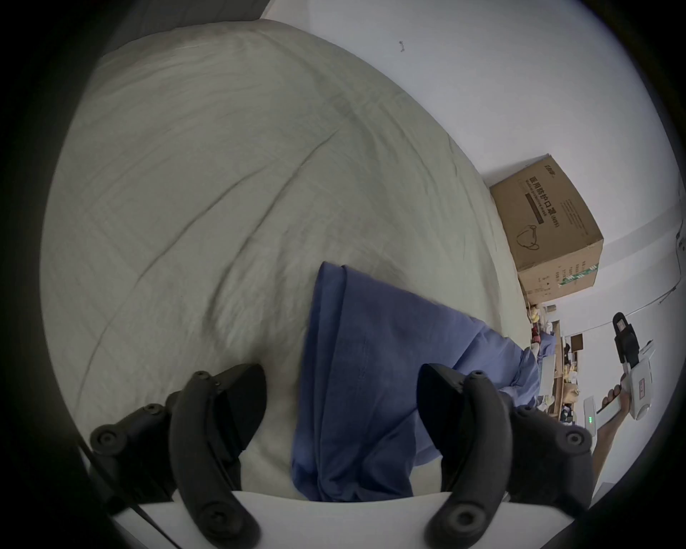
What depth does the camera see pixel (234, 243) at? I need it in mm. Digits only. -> 101
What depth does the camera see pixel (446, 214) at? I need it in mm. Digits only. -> 282
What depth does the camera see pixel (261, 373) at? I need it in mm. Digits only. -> 88
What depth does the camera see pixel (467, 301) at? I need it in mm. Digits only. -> 244
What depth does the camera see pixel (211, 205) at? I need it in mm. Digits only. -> 98
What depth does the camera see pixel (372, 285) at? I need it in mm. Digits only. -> 143
